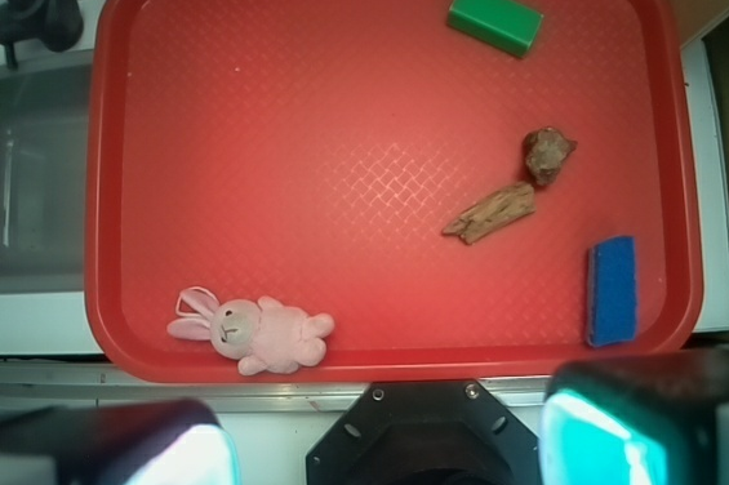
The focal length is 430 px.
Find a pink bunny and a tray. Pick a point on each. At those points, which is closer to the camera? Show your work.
Pink bunny: at (252, 330), depth ~ 25.2 cm
Tray: at (387, 139), depth ~ 29.1 cm
Comparison: 25.2 < 29.1
Closer: pink bunny
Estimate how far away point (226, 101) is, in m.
0.293
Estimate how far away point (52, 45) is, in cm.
29.7
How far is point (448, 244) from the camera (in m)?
0.286
